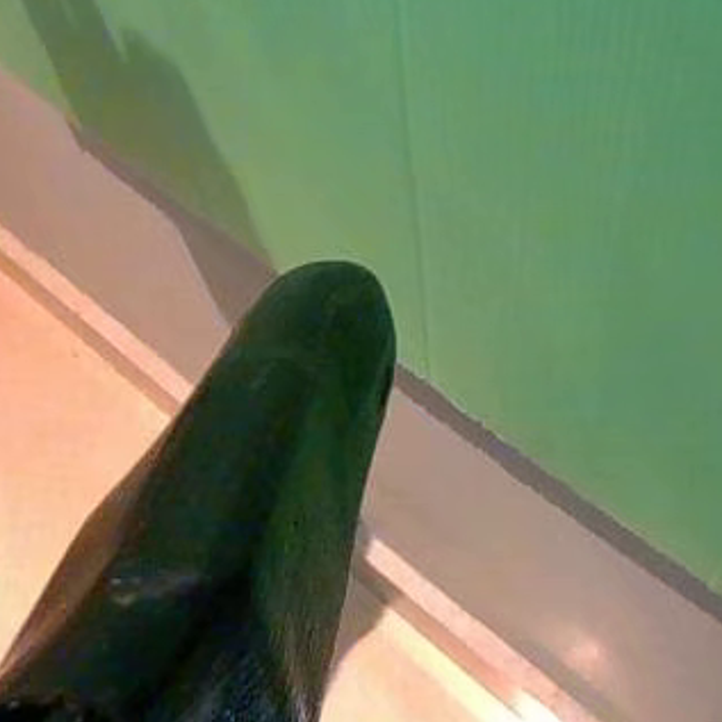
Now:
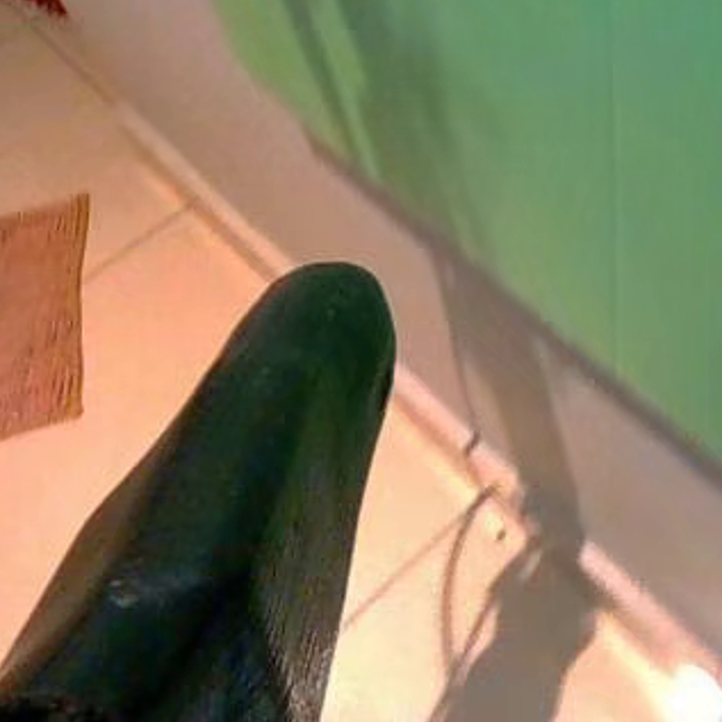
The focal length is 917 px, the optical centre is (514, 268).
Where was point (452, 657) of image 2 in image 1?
hidden
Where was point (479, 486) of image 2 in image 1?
hidden
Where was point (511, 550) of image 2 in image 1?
hidden
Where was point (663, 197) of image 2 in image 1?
[469, 175]
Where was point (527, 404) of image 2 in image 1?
hidden
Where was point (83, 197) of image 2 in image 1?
out of view
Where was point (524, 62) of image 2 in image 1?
[309, 28]
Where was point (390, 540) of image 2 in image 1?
hidden
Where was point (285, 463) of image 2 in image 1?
on the gripper
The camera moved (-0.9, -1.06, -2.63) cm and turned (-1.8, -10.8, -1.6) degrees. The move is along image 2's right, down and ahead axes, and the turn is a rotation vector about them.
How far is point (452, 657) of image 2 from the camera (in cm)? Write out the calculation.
Match in image 1: hidden, so can't triangulate
Depth by eye ≈ 77.7 cm
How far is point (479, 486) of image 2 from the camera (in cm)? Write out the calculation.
Match in image 1: hidden, so can't triangulate
Depth by eye ≈ 84.6 cm
